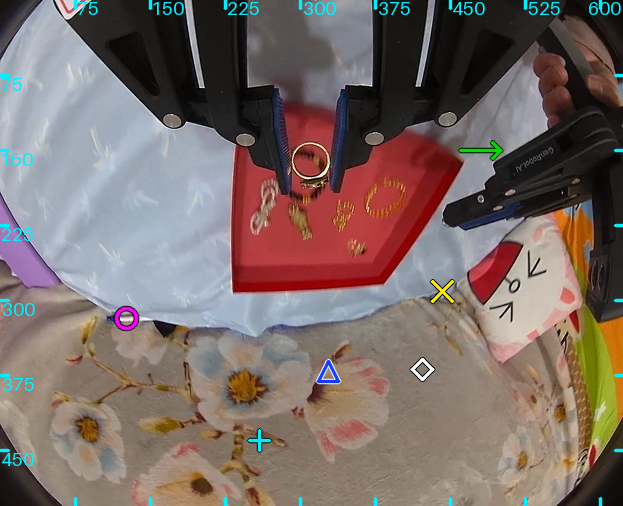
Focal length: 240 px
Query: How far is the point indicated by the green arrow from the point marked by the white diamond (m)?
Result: 0.445
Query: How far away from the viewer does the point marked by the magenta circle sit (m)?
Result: 0.354
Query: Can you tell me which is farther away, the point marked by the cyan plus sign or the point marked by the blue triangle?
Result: point marked by the blue triangle
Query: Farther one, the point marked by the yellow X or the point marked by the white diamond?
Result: point marked by the yellow X
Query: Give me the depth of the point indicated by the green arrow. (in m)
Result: 0.273
